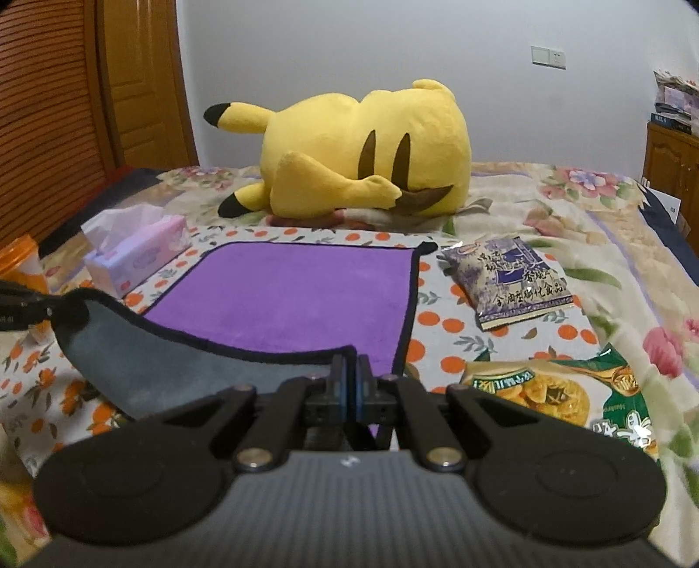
The range from the camera to the purple snack packet at <507, 280> is 29.3 centimeters.
Comparing how far the bed at <546, 210> and the spot at pixel <504, 431> are from the camera, the farther is the bed at <546, 210>.
From the camera's viewpoint, the farther of the spot at pixel <122, 337> and the spot at pixel <355, 77> is the spot at pixel <355, 77>.
The green snack bag at <568, 393> is at a depth of 16.2 centimeters.
The spot at pixel <283, 444> appears at a camera distance of 6.0 centimeters.
In this image, the depth of the spot at pixel <148, 285> is roughly 38.5 centimeters.
